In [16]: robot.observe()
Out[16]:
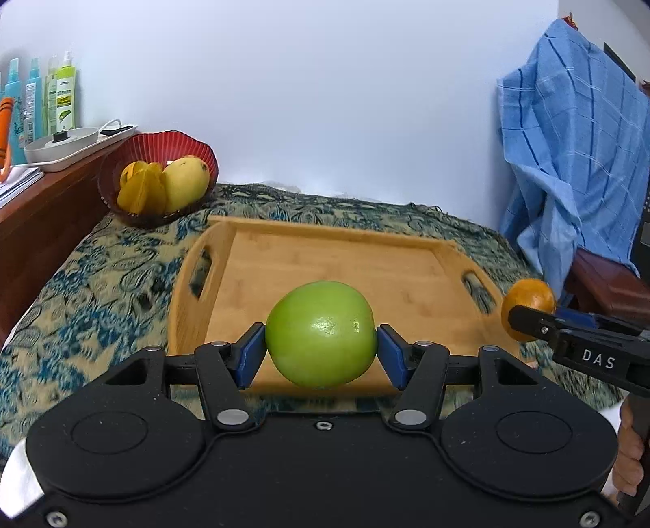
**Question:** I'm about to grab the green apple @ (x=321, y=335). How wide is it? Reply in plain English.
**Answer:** Just about 2.1 inches.

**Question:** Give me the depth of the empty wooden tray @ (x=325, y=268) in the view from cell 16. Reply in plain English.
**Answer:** Close to 14.8 inches.

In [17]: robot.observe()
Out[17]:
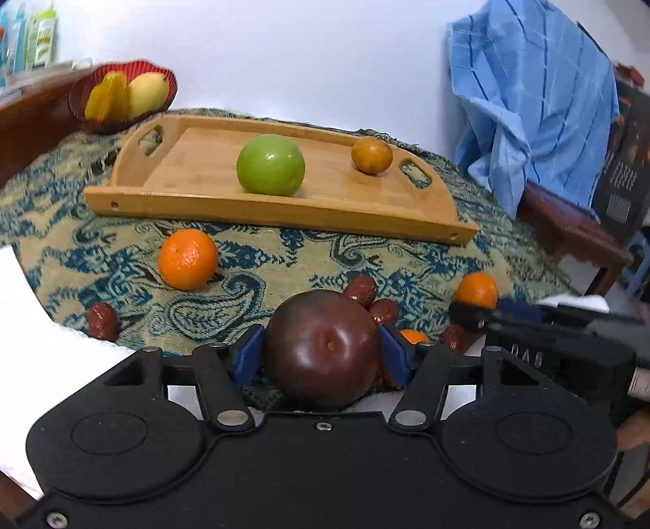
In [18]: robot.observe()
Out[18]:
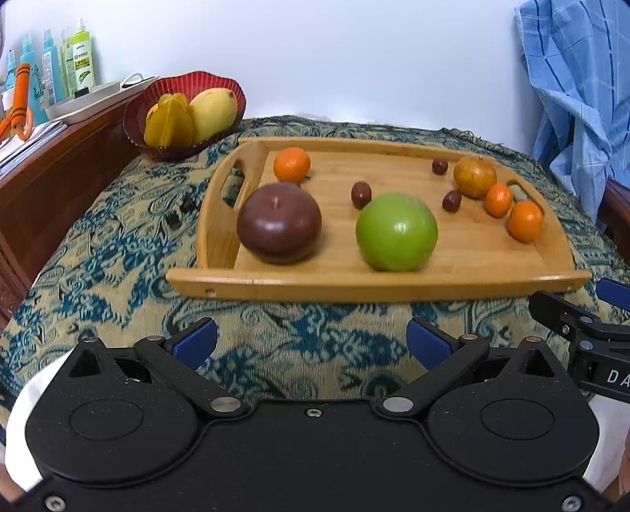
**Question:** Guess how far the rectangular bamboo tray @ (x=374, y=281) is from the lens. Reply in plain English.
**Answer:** 7.5 inches from the camera.

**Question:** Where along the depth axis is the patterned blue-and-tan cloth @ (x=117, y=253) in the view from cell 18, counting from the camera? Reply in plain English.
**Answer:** 9.8 inches from the camera.

